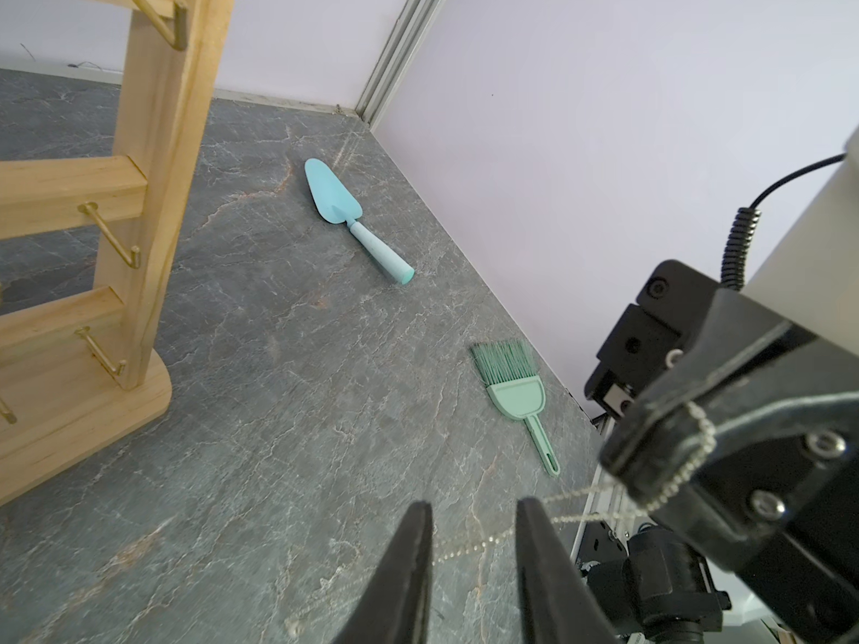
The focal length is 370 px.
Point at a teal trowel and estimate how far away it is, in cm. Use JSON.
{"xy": [337, 204], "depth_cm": 50.2}
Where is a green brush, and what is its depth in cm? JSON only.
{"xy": [512, 382], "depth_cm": 54.3}
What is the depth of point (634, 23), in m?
0.518
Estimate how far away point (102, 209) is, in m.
0.157
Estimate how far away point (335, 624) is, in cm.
27.0
